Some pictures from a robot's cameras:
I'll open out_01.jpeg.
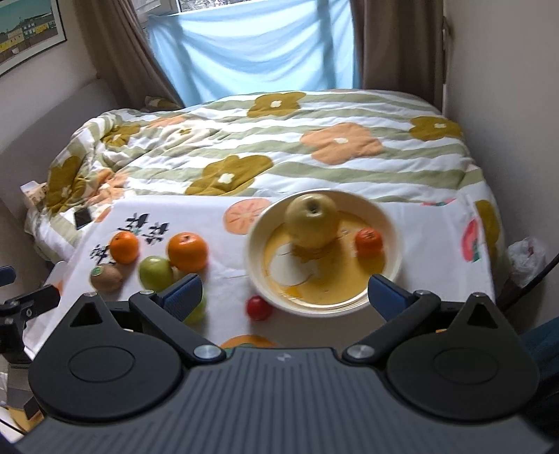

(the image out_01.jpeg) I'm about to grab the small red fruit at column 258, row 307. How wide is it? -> 31 millimetres
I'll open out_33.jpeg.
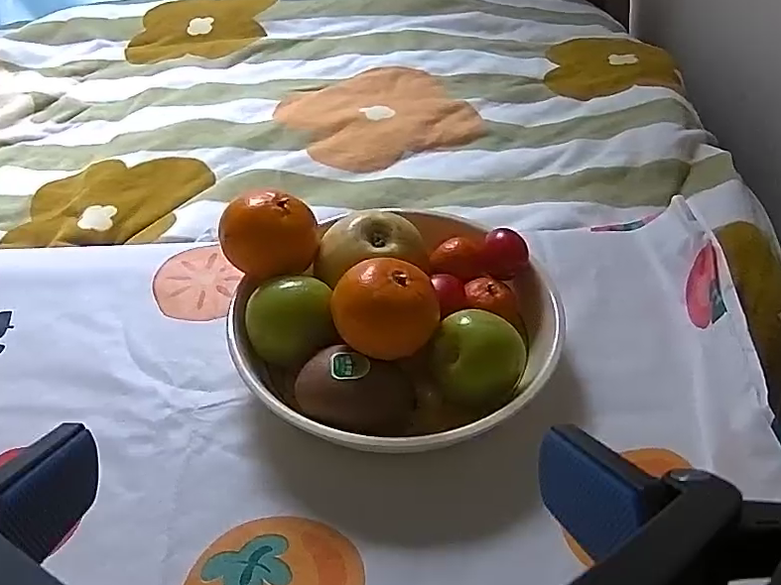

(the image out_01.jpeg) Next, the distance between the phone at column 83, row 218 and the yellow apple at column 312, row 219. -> 978 millimetres
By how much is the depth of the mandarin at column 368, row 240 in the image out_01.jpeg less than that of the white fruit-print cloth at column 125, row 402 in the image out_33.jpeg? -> 131 millimetres
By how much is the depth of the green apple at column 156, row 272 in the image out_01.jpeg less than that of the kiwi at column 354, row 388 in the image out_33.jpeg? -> 74 millimetres
